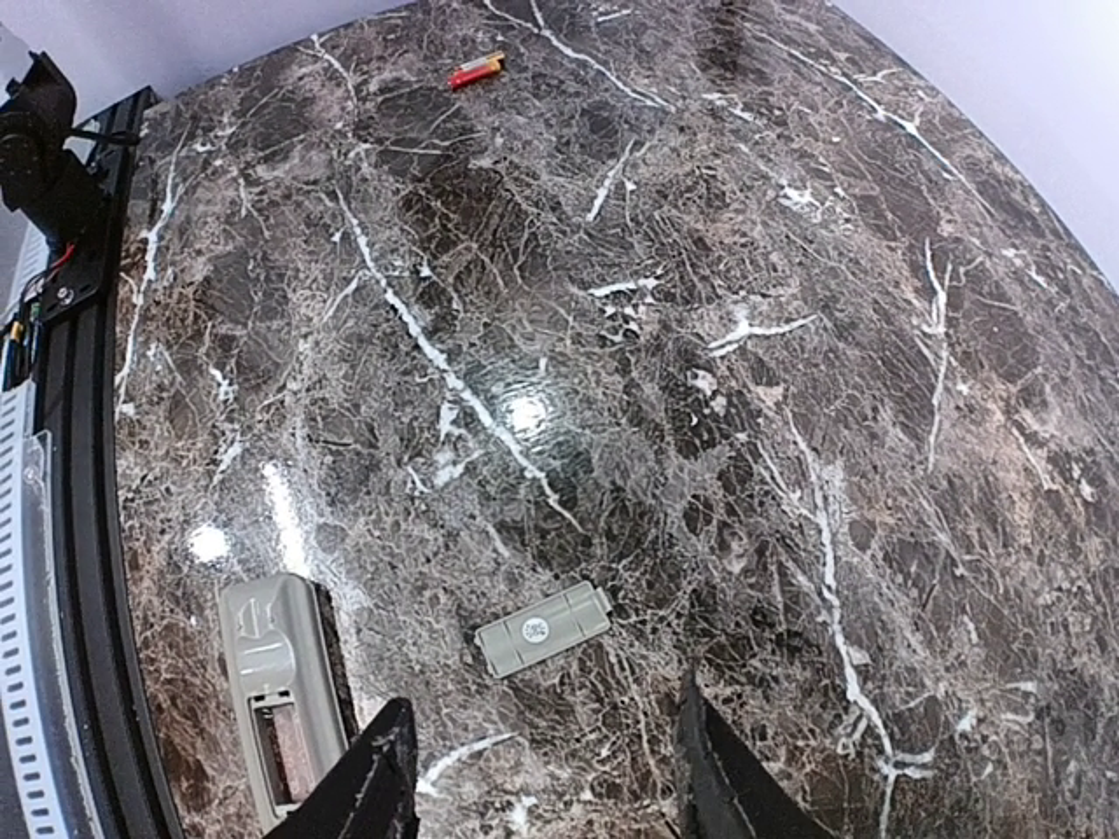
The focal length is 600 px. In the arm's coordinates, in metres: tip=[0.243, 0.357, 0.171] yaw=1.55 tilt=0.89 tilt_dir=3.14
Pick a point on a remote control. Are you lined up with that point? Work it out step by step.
Remote control: pixel (280, 691)
Going straight down, the gripper lands at: (555, 700)
Gap right in the picture ≈ -0.119 m
Gap up in the picture ≈ -0.003 m
Picture right, in the arm's axes = (cos(yaw), sin(yaw)) = (cos(1.55), sin(1.55)) = (0.021, 1.000)
Picture up, in the arm's axes = (-sin(yaw), cos(yaw)) = (-1.000, 0.021)
Move = gap right × picture right + gap up × picture up = -0.119 × (0.021, 1.000) + (-0.003) × (-1.000, 0.021) = (0.001, -0.119) m
Goal = tip + move = (0.243, 0.357) + (0.001, -0.119) = (0.244, 0.238) m
Length of the move = √(0.001² + (-0.119)²) = 0.119 m
Lined up (within 0.02 m)? 0.119 ≥ 0.02, so no
